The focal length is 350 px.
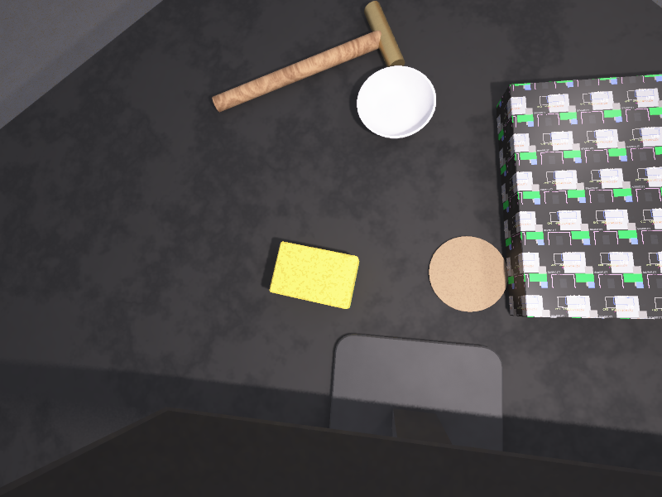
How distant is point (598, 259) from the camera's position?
41.1cm

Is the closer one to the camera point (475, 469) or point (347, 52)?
point (475, 469)

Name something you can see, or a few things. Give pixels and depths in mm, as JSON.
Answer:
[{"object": "sponge", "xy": [314, 275], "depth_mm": 467}, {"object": "bowl", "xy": [396, 102], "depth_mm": 530}, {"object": "coaster", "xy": [467, 273], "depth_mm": 476}, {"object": "hammer", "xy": [321, 61], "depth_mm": 536}]

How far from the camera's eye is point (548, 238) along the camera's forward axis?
16.60 inches

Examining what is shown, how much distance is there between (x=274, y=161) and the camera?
0.55 m

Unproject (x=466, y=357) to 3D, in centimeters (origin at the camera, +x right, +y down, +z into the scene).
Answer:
(17.8, 14.3, 45.5)

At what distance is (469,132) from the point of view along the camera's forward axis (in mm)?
511

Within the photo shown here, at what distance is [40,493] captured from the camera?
0.663ft

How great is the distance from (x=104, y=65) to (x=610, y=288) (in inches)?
33.35

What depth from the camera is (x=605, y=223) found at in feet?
1.36

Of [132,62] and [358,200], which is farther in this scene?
[132,62]

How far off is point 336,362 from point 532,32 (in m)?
0.57

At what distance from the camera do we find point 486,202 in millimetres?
492

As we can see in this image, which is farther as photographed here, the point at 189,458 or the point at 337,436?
the point at 337,436

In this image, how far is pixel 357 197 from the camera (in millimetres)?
518

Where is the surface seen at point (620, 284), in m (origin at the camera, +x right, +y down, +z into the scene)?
(0.337, 0.042, 0.403)

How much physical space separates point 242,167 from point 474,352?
433 mm

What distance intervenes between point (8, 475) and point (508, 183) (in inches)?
33.24
